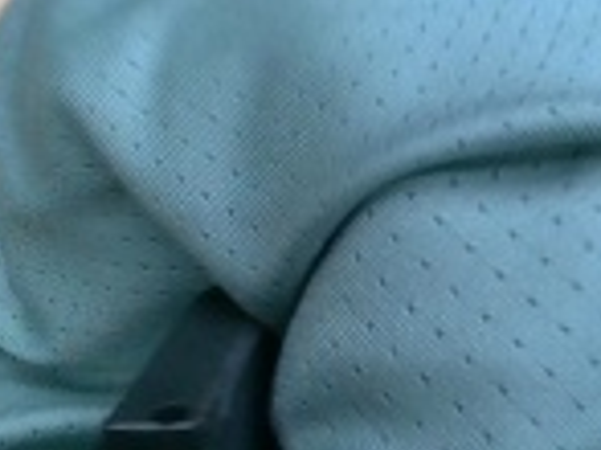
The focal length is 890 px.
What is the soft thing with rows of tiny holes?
It is a piece of blue-green perforated fabric, perhaps a sports garment.
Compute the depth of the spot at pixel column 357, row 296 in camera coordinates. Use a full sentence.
From where the picture was taken, the spot at pixel column 357, row 296 is about 0.079 m away.
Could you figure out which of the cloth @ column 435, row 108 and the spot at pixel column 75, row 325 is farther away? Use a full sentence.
When the cloth @ column 435, row 108 and the spot at pixel column 75, row 325 are compared by camera distance, the farther is the spot at pixel column 75, row 325.
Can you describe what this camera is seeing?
This is a blurry close-up of blue-green mesh fabric bunched into soft folds. A dark, hard-edged piece, probably part of the gripper, pokes in at the lower left and presses against the material.
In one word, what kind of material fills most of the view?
Fabric
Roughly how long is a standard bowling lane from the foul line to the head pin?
About 18 metres (60 feet)
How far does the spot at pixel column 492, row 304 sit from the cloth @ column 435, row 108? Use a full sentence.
Measured point to point, the cloth @ column 435, row 108 and the spot at pixel column 492, row 304 are 0.019 m apart.
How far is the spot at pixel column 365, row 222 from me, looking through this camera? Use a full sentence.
The spot at pixel column 365, row 222 sits 0.080 m from the camera.
